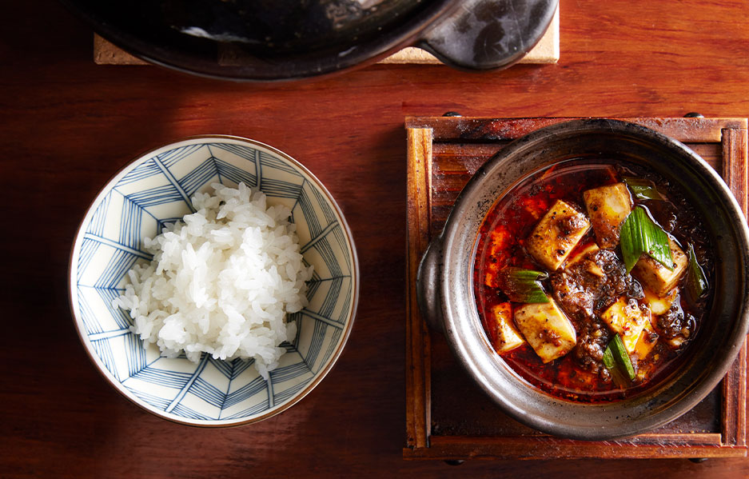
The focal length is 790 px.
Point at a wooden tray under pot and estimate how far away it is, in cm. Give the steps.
Location: (432, 359)
Edge pixels: (460, 117), (595, 455)
Size in the image = sqrt((595 - 460)^2 + (455 - 117)^2) = 364 px
True size ≈ 15.9 cm
Depth = focal length * true size / size in the image = 790 * 15.9 / 364 = 34.5 cm
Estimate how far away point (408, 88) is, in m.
0.365
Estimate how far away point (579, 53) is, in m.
0.367
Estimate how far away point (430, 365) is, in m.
0.344
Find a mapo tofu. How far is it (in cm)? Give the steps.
Location: (591, 280)
Edge pixels: (558, 395), (625, 165)
Size in the image = sqrt((625 - 558)^2 + (395 - 165)^2) = 240 px
True size ≈ 10.1 cm
Depth = focal length * true size / size in the image = 790 * 10.1 / 240 = 33.2 cm
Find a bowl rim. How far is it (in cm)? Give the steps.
Location: (99, 362)
Edge pixels: (97, 197), (327, 374)
Size in the image = sqrt((327 - 97)^2 + (374 - 197)^2) = 290 px
True size ≈ 12.0 cm
Depth = focal length * true size / size in the image = 790 * 12.0 / 290 = 32.7 cm
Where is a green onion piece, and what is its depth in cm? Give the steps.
Location: (643, 240)
Edge pixels: (627, 217), (671, 270)
Size in the image = sqrt((671 - 627)^2 + (270 - 217)^2) = 69 px
True size ≈ 2.9 cm
Depth = focal length * true size / size in the image = 790 * 2.9 / 69 = 33.2 cm
